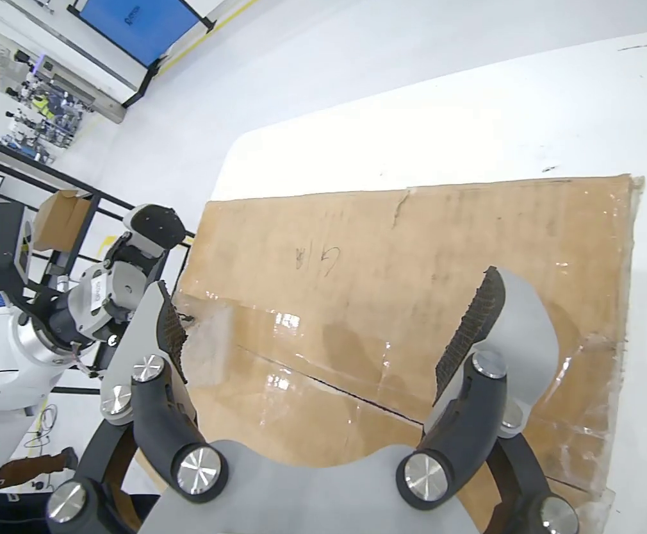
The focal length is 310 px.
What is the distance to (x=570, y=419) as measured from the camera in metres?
0.105

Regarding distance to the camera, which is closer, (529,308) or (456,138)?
(529,308)

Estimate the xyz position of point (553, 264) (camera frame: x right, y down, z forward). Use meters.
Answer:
(0.094, -0.001, 0.123)

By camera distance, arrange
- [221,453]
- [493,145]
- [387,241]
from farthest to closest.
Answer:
[493,145] → [387,241] → [221,453]

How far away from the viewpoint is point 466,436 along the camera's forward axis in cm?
6.1

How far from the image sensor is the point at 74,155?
3.649 m

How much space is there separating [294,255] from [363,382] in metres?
0.098

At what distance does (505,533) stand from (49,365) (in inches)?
14.96

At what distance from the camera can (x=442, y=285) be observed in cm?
15.0

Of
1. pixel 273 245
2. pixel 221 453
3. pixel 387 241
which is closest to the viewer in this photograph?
pixel 221 453

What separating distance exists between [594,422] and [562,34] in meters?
1.387

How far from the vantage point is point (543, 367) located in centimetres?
7.5

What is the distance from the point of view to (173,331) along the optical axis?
0.345 ft

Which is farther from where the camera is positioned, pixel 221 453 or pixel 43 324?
pixel 43 324

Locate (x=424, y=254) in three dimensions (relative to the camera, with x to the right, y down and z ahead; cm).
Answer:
(5.1, -0.6, 16.0)

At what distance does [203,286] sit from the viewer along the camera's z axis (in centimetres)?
27.0

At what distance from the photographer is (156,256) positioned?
326 mm

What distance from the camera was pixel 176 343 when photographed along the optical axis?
0.340 ft

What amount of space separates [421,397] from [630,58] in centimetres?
37.7

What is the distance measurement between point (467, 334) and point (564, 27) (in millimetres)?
1429

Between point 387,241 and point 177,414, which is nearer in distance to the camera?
point 177,414

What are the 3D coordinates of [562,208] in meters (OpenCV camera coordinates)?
(0.101, -0.025, 0.126)

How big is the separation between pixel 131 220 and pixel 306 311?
217mm
